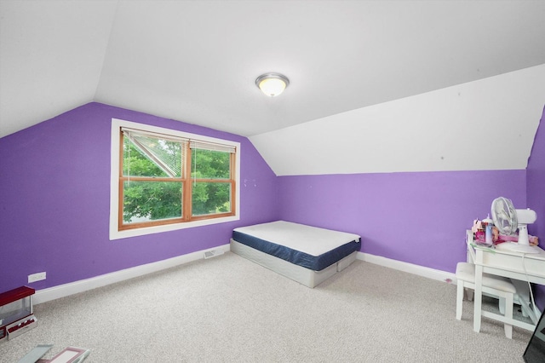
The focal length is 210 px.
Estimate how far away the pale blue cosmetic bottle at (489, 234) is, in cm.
189.5
